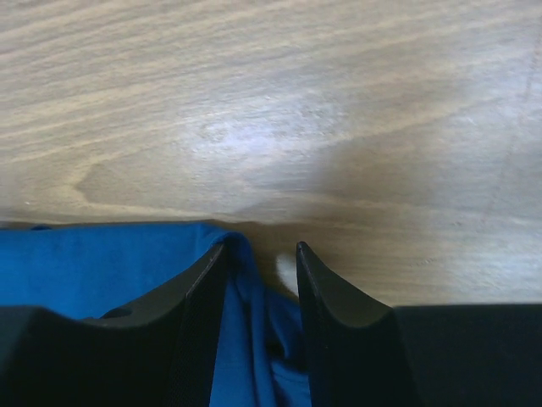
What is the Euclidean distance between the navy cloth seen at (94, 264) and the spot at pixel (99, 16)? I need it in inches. 4.9 in
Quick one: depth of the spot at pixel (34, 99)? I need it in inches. 7.3 in
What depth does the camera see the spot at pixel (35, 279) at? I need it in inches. 7.4 in
